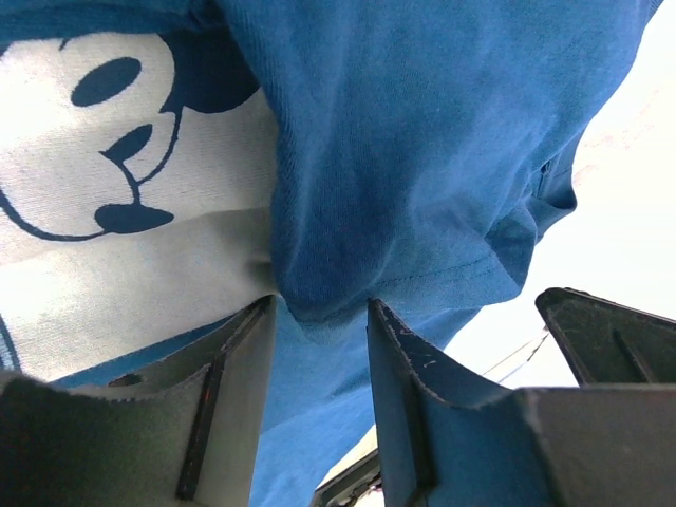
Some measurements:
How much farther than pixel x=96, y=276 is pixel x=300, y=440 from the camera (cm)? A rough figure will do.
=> 16
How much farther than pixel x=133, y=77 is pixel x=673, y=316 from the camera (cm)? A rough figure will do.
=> 37
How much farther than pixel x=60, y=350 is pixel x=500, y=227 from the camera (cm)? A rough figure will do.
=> 8
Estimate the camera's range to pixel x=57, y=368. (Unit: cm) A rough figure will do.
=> 11
